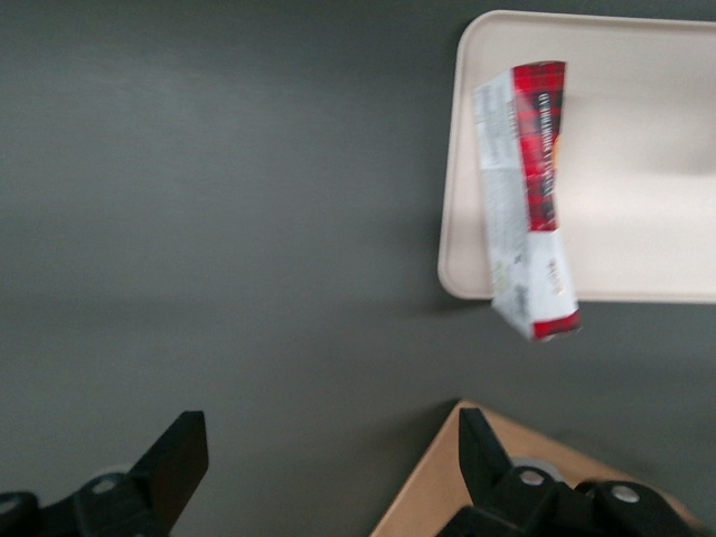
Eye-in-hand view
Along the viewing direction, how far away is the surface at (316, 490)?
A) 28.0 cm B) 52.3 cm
B) 52.3 cm
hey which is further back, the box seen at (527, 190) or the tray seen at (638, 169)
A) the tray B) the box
A) the tray
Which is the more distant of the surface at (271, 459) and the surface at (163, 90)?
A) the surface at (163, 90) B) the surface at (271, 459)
B) the surface at (271, 459)
